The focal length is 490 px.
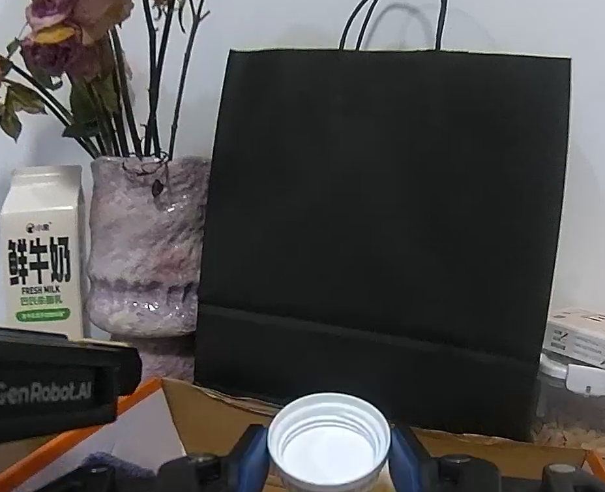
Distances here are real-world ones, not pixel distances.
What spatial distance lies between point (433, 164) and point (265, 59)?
14.9 centimetres

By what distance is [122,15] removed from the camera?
0.319m

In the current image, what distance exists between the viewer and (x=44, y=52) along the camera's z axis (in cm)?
29.8

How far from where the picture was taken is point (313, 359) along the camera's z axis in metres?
0.340

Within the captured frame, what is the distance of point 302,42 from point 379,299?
10.60 inches

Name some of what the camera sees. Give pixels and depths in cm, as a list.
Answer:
- white bottle cap [328,439]: 13.7 cm

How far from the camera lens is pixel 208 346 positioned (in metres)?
0.371

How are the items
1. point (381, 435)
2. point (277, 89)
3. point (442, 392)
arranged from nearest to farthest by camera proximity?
1. point (381, 435)
2. point (442, 392)
3. point (277, 89)

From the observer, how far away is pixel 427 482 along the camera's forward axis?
0.093m

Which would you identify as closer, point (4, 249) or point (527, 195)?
point (527, 195)

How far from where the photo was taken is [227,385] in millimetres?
367

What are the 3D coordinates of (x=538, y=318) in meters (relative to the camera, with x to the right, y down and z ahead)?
(0.148, 0.042, 0.278)

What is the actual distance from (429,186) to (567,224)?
0.547ft

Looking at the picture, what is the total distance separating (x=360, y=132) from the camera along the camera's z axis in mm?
322

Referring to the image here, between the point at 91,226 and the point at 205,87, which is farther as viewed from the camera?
the point at 205,87

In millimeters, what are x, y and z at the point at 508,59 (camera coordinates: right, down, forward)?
(128, -124, 276)

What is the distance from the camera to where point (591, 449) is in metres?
0.282

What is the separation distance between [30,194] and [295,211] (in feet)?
0.784
